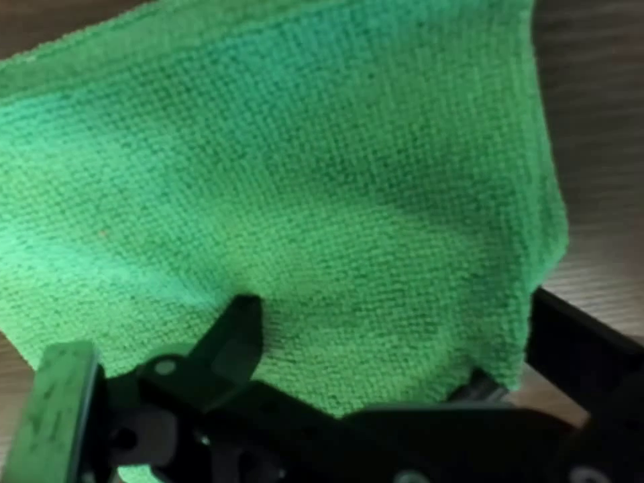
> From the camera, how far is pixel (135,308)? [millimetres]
About 146 mm
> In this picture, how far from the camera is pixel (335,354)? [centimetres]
About 15.1 cm
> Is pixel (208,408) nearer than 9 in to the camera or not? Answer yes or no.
Yes
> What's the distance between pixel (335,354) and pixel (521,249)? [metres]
About 0.061 m
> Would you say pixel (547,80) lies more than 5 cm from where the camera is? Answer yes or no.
Yes
